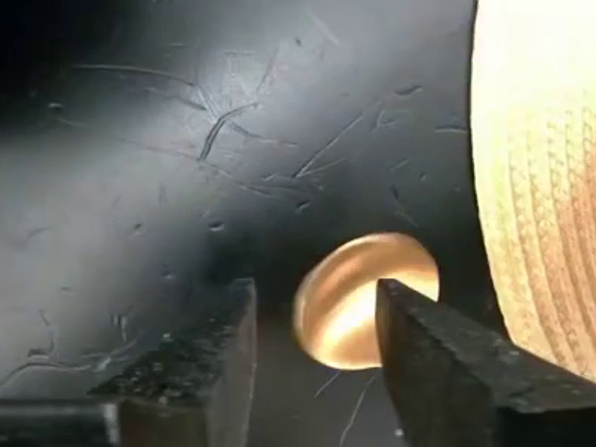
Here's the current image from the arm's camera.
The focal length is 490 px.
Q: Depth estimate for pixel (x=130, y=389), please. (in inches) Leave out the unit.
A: 2.3
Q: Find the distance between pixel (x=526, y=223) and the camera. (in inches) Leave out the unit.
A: 5.3
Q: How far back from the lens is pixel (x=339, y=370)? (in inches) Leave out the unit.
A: 5.5
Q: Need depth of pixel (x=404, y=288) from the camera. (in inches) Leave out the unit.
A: 4.0
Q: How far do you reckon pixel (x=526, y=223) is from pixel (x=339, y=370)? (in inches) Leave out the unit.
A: 2.6
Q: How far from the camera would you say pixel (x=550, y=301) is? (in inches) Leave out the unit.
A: 5.3
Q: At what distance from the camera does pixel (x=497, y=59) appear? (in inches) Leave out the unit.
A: 5.2
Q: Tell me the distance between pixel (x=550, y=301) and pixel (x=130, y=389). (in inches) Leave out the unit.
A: 4.6
